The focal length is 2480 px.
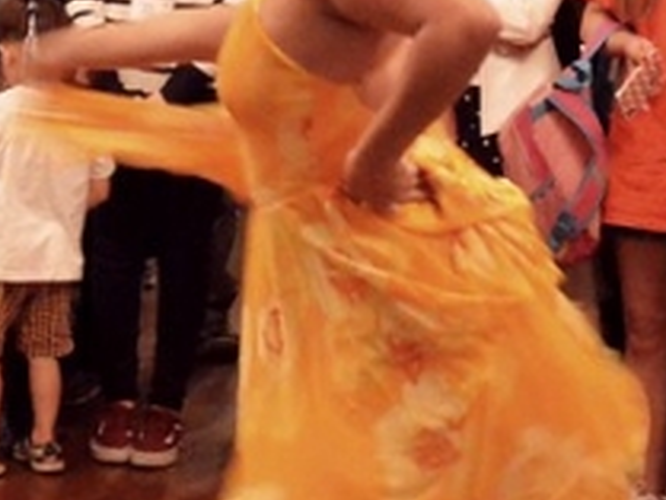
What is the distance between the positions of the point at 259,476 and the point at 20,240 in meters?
2.26

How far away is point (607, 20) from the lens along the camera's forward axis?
5.09 m

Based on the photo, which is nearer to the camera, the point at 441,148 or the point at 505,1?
the point at 441,148

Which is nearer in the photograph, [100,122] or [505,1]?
[100,122]

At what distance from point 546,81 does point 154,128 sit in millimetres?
1890

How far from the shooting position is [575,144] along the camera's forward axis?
5012 mm

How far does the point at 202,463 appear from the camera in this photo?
5.67 m

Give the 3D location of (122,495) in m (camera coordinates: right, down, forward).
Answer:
(-0.46, 0.53, 5.43)

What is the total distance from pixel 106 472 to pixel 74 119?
205 centimetres

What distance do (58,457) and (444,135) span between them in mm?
2225

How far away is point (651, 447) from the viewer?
5.22 meters

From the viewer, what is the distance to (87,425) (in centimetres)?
593

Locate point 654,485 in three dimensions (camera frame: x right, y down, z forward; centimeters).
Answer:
(69, 51, 529)

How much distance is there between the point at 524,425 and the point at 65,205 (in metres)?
2.33

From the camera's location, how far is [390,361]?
131 inches

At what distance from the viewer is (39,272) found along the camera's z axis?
5.51m

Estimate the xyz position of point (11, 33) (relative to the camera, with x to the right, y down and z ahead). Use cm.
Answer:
(-73, -49, 572)

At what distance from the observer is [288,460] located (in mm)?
3328

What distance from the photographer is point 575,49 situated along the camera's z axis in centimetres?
576

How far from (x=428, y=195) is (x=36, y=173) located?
2.27 metres
